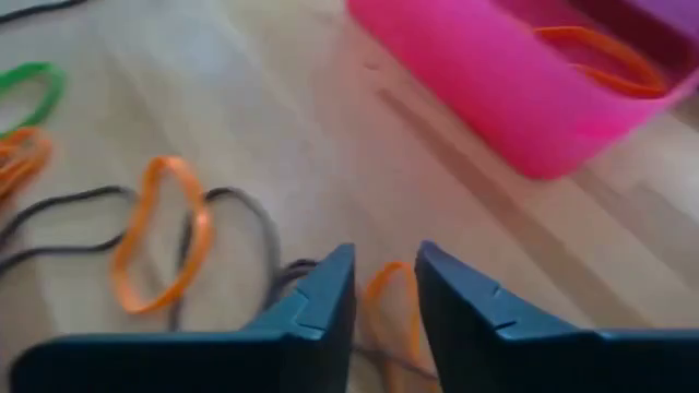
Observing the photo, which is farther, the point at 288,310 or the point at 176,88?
the point at 176,88

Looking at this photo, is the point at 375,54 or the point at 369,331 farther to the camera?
the point at 375,54

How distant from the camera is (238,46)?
0.685ft

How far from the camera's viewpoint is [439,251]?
9.7 centimetres

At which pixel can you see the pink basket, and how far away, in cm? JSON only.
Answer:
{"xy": [513, 87], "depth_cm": 13.4}

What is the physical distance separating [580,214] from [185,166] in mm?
187

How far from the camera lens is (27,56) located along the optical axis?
0.209 m

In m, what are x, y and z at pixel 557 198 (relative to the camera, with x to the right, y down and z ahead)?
(0.093, 0.001, 0.163)

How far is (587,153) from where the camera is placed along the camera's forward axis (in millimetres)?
133

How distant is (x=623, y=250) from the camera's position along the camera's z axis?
0.152m

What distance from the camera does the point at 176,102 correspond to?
19.2cm

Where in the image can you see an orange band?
[601,59]

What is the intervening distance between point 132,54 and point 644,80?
0.285 m

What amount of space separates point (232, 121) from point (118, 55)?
0.299 ft

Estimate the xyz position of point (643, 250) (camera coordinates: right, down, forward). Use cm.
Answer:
(12.4, 2.3, 15.2)

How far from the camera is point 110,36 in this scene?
8.48 inches

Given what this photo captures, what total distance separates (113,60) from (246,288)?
6.43 inches

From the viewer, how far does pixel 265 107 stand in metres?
0.189

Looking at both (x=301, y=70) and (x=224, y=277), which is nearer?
(x=224, y=277)
